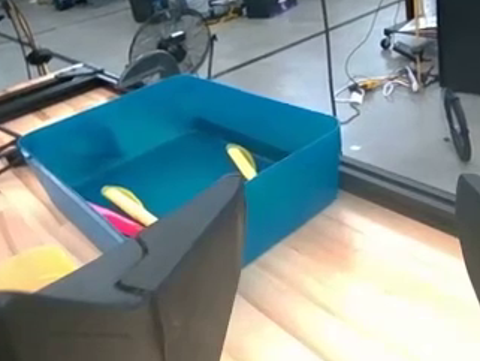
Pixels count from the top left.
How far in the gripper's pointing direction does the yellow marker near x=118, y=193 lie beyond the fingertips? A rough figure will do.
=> 28cm
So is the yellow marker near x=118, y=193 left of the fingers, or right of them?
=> left
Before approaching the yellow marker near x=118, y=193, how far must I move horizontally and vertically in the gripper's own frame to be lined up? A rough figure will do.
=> left by 18cm, down by 16cm
